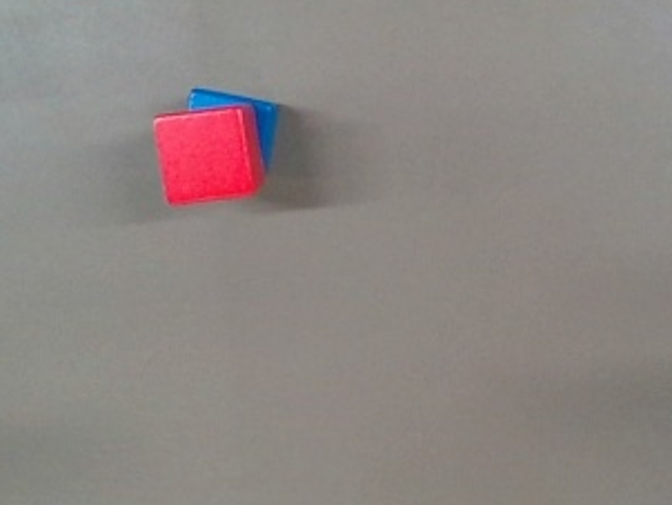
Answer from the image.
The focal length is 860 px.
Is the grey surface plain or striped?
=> Plain
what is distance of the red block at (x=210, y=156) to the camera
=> 481 millimetres
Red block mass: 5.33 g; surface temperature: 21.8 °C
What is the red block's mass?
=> 5.33 g
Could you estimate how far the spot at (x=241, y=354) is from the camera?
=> 597 millimetres
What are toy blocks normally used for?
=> They are normally used for stacking and building in play.
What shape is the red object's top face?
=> Roughly square
